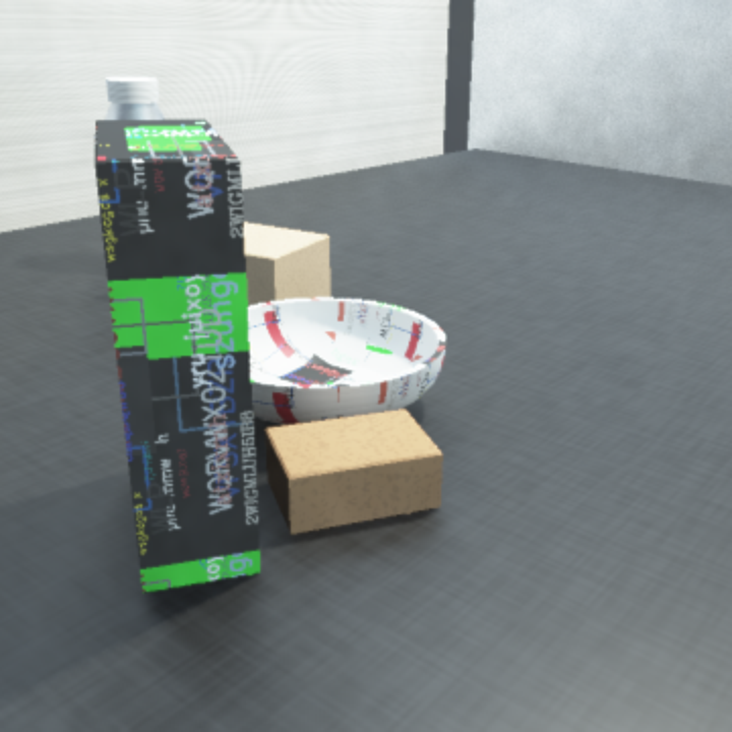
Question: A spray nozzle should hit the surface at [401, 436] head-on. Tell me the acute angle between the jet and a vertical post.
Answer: 0°

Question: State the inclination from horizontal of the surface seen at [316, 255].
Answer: 89°

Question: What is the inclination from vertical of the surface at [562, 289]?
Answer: 90°

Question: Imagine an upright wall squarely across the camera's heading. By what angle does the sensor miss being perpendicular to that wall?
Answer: 67°

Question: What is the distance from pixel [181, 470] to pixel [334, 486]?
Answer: 58 millimetres

